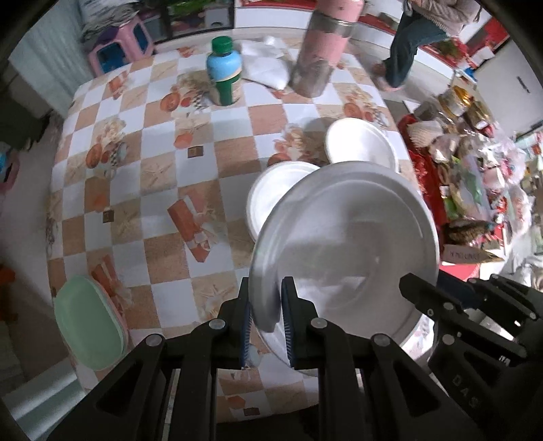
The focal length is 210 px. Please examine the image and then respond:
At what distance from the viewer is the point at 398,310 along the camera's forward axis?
0.128 metres

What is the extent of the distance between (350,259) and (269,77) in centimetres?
34.9

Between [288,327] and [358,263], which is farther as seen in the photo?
[358,263]

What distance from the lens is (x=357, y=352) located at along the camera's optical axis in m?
0.063

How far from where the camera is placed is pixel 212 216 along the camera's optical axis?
283mm

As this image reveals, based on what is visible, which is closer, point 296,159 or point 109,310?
point 109,310

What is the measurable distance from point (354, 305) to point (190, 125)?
0.339m

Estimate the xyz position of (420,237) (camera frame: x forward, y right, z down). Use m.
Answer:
(0.119, 0.109, 0.004)

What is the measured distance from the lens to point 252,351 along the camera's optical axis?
264mm

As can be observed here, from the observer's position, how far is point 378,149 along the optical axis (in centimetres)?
30.3

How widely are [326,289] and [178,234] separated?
21.6cm

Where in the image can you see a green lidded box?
(90, 322)

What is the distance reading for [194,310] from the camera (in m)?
0.263

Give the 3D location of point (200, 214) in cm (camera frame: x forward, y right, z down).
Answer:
(28.2, -9.3, -2.4)

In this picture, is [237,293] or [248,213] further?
[237,293]

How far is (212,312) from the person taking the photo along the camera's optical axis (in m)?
0.266

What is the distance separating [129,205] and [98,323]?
20.2 centimetres

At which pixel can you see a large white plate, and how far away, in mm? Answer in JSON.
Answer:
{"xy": [343, 244], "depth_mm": 141}

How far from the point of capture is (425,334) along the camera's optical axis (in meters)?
0.291
